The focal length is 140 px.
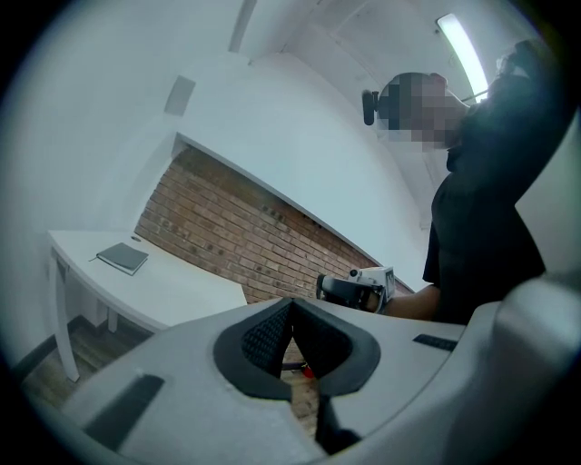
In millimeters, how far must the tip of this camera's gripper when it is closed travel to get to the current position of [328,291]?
123

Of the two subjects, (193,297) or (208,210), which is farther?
(208,210)

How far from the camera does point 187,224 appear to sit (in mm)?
741

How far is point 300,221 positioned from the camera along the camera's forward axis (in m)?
1.12

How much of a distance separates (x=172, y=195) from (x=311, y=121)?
1245mm

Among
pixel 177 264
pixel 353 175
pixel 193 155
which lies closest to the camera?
pixel 177 264

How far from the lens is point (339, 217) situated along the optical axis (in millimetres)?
1120

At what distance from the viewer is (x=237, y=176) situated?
0.89 meters

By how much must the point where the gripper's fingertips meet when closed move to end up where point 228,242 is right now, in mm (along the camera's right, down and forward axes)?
(-418, 27, 748)

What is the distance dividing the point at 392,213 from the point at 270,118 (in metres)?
1.84

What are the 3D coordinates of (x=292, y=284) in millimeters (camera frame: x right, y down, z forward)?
(19, 445, 1064)

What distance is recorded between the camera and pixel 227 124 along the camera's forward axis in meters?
0.71

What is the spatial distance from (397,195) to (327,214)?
1.57m

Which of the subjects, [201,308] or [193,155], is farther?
[193,155]

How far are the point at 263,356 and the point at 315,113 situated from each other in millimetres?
1558

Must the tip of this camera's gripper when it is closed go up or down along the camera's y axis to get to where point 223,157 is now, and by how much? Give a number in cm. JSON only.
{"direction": "up", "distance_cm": 48.8}

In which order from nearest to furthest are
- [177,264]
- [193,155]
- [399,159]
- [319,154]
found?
[177,264] < [193,155] < [319,154] < [399,159]

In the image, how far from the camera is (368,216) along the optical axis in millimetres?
1327

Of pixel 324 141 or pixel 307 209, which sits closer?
pixel 307 209

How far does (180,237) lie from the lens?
71.7 centimetres

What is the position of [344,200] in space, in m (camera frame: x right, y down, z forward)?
(0.481, -0.264, 1.158)

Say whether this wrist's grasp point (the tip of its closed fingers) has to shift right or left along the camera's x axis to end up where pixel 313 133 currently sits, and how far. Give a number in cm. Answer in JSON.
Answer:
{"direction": "right", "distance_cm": 19.1}

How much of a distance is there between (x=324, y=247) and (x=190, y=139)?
4.264 feet

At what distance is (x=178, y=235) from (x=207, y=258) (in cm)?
23.3

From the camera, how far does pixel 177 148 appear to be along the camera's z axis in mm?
668

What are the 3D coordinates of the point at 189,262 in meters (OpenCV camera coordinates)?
(-0.634, 0.202, 0.736)

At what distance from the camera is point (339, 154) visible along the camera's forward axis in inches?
45.80
